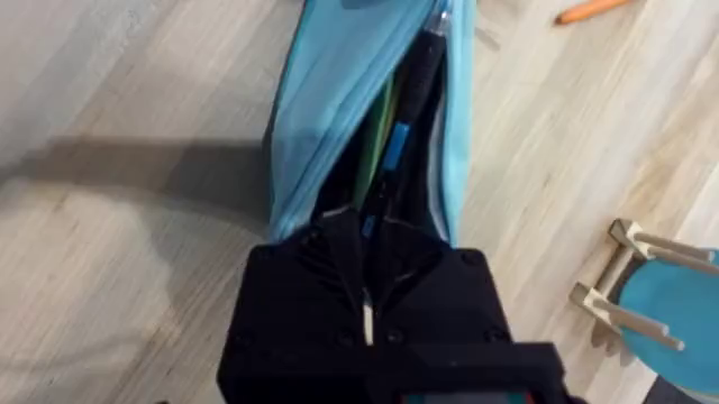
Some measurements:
From the viewpoint of this photo, the spot at (338, 221) is 167 mm away.
Along the camera's viewing axis, the spot at (73, 278) is 218 mm out.
The camera sees the spot at (476, 376) at a depth of 100 mm.
The distance between the lens and the spot at (189, 377) is 248 mm.
